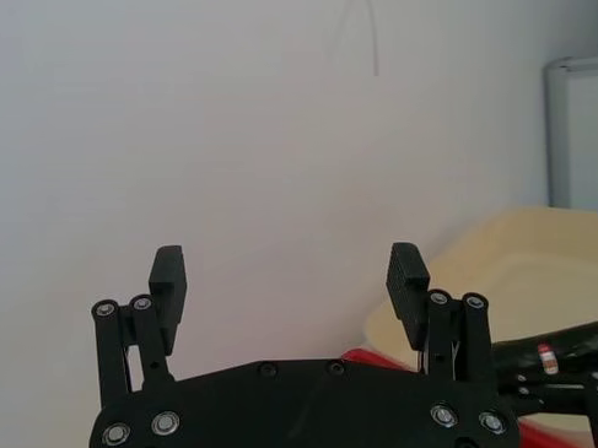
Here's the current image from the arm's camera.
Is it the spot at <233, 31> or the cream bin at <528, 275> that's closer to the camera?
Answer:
The spot at <233, 31>
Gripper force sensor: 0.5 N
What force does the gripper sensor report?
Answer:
0.5 N
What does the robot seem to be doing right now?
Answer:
The gripper is open and empty, and no clear task can be seen yet.
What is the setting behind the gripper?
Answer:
It is indoors, with a plain pale surface filling most of the background.
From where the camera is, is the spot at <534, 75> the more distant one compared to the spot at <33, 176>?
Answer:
Yes
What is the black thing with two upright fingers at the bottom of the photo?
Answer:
A robot gripper
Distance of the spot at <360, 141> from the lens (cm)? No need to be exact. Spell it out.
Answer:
Fifty-seven centimetres
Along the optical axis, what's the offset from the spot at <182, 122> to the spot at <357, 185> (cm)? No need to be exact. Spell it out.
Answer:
Eighteen centimetres
